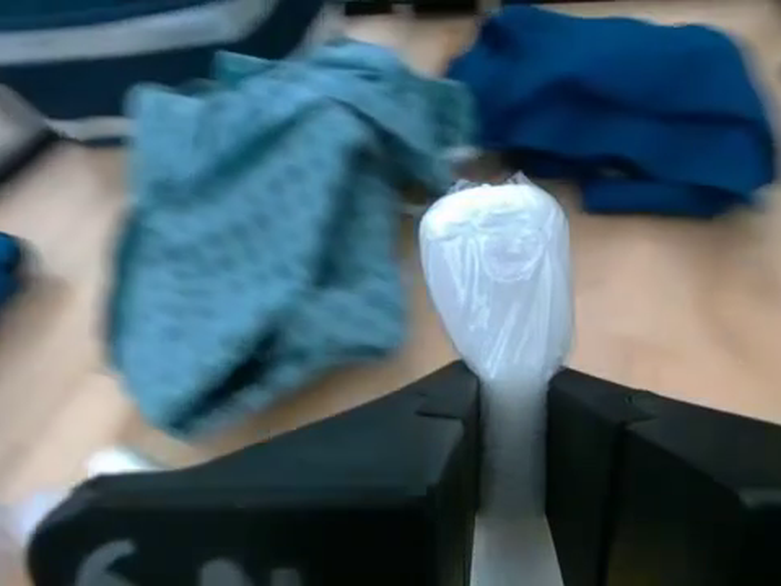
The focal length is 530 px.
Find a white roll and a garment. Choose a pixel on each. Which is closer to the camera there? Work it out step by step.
White roll: at (493, 227), depth ≈ 9.3 cm
Garment: at (620, 106), depth ≈ 35.3 cm
Comparison: 9.3 < 35.3
Answer: white roll
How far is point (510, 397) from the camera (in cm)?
9.2
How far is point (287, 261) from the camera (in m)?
0.274
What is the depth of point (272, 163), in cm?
28.0
